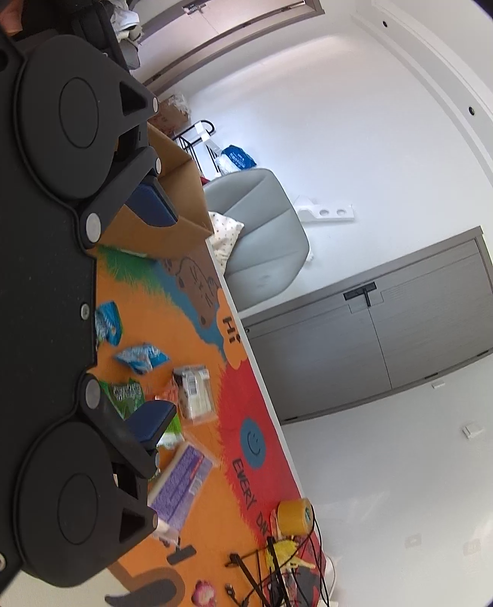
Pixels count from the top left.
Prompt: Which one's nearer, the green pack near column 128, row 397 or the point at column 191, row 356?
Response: The green pack near column 128, row 397

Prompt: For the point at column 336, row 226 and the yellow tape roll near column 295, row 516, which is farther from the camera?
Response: The point at column 336, row 226

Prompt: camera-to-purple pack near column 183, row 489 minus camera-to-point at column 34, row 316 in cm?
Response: About 21.3 cm

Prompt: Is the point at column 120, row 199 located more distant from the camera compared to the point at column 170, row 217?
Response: No

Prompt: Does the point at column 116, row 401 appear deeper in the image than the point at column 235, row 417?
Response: No

